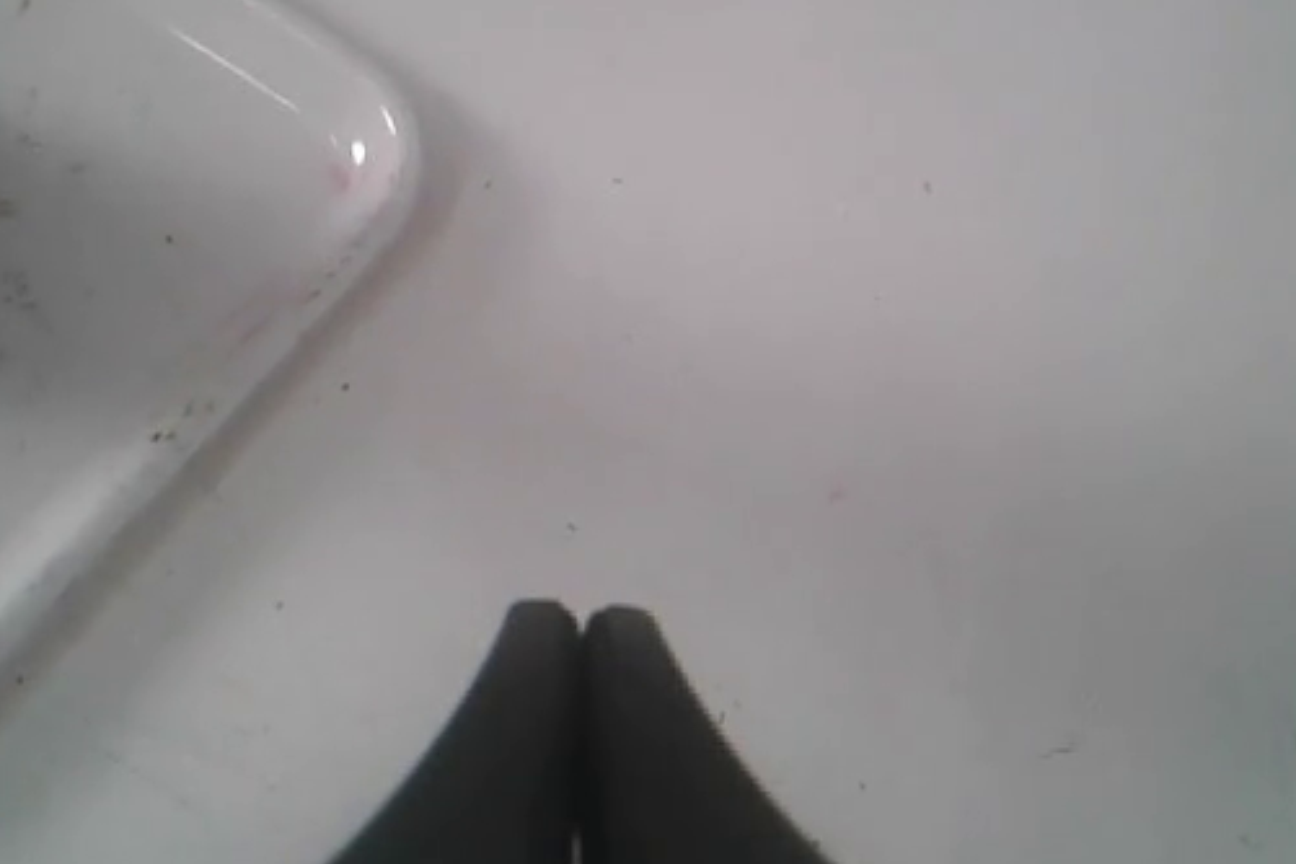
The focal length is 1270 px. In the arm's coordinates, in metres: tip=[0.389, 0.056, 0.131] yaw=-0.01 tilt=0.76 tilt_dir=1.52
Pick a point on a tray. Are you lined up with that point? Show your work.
Tray: at (81, 197)
Going straight down, the gripper lands at: (534, 811)
Gap right in the image: about -0.100 m
Gap up in the image: about 0.123 m
Image right, in the arm's axes = (cos(yaw), sin(yaw)) = (cos(-0.01), sin(-0.01)) = (1.000, -0.010)
Image up, in the arm's axes = (-sin(yaw), cos(yaw)) = (0.010, 1.000)
Move = gap right * image right + gap up * image up = -0.100 * (1.000, -0.010) + 0.123 * (0.010, 1.000) = (-0.099, 0.124) m
Goal = tip + move = (0.389, 0.056) + (-0.099, 0.124) = (0.290, 0.180) m
Length of the move = sqrt((-0.099)^2 + 0.124^2) = 0.159 m
Lined up (within 0.02 m)? 0.159 >= 0.02, so no
